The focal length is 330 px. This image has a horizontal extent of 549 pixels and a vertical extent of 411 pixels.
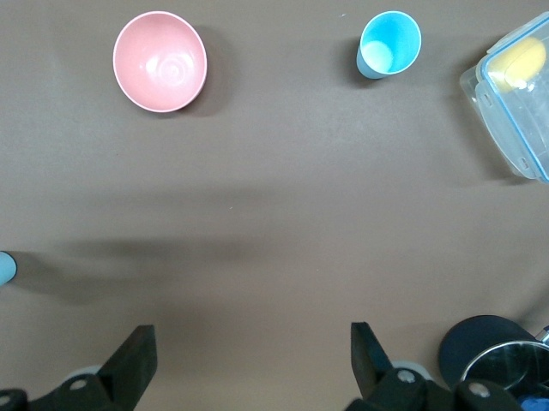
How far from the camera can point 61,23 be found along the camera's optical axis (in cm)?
51.0

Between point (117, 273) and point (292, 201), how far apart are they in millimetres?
328

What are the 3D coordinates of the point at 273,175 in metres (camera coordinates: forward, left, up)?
(0.533, 0.005, 0.051)

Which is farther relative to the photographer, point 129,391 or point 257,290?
point 257,290

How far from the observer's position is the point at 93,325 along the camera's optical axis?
59.6 centimetres

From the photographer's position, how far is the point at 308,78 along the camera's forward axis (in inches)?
19.91

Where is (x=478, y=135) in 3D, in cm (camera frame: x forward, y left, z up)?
(50.8, -31.1, 11.0)

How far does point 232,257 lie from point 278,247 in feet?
0.262

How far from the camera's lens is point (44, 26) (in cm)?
51.2

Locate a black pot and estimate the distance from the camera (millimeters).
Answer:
(489, 343), 482 millimeters

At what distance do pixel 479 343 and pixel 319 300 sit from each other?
247 millimetres

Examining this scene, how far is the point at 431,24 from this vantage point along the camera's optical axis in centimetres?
48.4

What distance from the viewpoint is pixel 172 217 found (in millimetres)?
553

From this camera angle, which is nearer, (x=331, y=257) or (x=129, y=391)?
(x=129, y=391)

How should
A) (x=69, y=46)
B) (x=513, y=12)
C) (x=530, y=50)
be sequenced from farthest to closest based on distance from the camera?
1. (x=69, y=46)
2. (x=513, y=12)
3. (x=530, y=50)

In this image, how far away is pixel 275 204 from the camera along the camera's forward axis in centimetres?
54.1

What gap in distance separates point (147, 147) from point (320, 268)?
34.6cm

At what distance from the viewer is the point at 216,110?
52.0 centimetres
